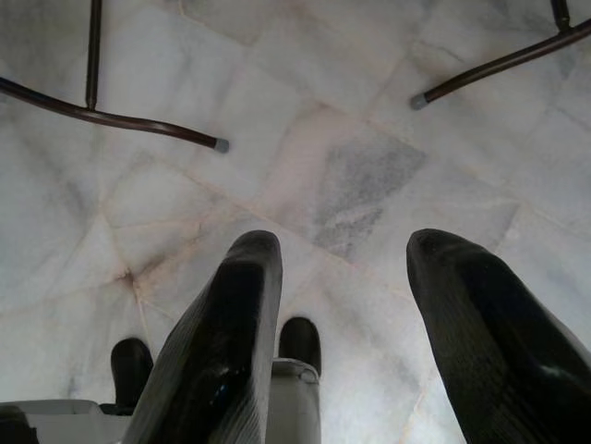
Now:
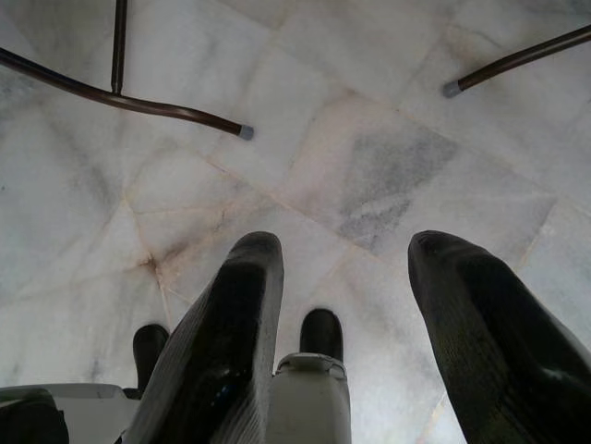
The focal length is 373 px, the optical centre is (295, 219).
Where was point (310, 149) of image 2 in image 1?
[285, 161]
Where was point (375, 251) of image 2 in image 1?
[350, 258]
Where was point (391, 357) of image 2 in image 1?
[367, 362]
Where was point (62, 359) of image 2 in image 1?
[36, 378]
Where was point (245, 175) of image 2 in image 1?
[221, 187]
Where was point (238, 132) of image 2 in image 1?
[214, 145]
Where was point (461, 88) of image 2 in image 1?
[427, 100]
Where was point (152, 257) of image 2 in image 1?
[130, 271]
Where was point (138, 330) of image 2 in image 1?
[115, 345]
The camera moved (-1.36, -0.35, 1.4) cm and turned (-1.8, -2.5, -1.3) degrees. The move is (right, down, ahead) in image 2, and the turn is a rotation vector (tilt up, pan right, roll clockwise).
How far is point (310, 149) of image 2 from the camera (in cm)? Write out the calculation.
In image 1: (285, 161)
Lens distortion: small
Corrected for the turn = (285, 161) rotated by (1.8, 2.5, 1.3) degrees = (303, 149)
Parallax in x = 303 - 310 = -7 px, too small to triangulate
Depth by eye ~ 69.0 cm
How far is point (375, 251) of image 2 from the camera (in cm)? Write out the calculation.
In image 1: (350, 258)
Lens distortion: small
Corrected for the turn = (350, 258) rotated by (1.8, 2.5, 1.3) degrees = (366, 248)
Parallax in x = 366 - 375 = -9 px, too small to triangulate
Depth by eye ~ 64.6 cm
